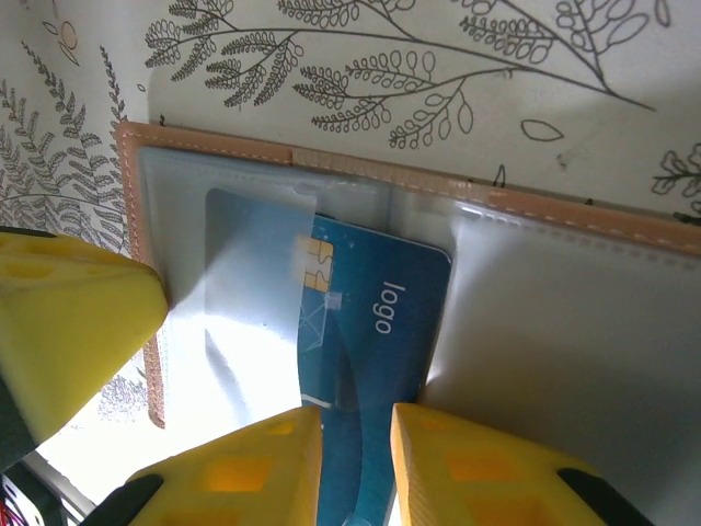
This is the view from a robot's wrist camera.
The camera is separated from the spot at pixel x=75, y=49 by 124 millimeters.
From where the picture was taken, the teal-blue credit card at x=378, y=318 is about 91 millimeters away.
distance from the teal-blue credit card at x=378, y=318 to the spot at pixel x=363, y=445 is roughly 35 millimeters
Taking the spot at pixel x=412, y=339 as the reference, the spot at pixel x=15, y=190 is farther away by 83 millimeters.
